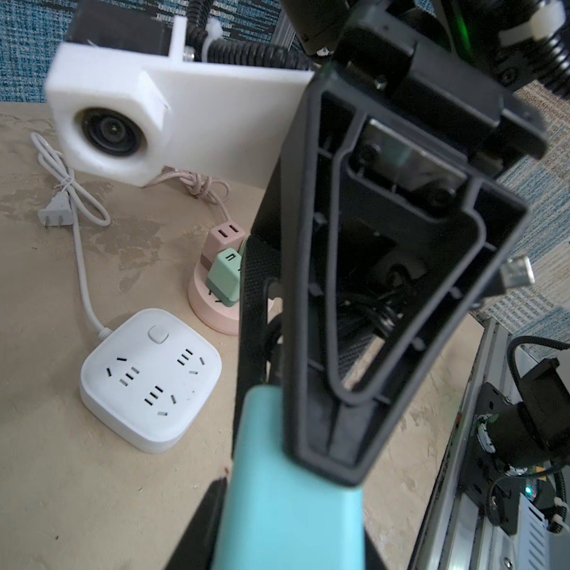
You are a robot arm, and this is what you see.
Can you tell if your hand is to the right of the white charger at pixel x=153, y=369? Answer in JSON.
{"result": true}
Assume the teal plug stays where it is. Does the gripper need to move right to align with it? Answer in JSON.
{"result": false}
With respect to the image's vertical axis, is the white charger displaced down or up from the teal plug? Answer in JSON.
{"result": "down"}
